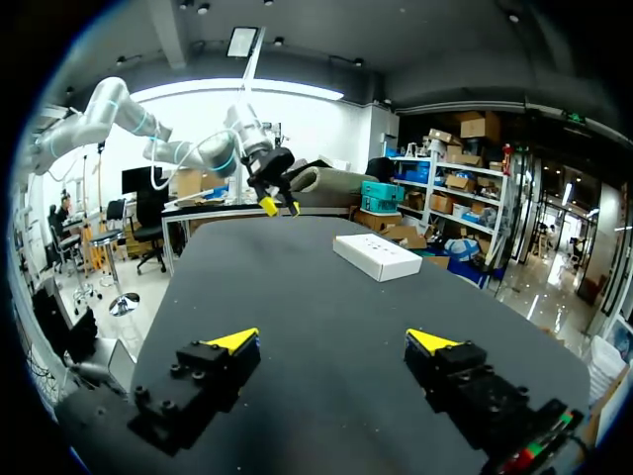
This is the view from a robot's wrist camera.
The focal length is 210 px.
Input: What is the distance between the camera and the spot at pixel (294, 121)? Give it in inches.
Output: 115.1 inches
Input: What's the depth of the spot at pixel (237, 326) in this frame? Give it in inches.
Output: 10.7 inches
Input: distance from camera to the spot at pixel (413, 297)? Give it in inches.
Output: 15.6 inches
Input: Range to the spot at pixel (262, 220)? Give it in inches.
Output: 35.6 inches
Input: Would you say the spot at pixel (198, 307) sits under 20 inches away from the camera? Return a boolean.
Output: true
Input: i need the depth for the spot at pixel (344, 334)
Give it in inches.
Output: 11.2 inches
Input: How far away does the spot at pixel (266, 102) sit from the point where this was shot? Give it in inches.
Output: 102.3 inches
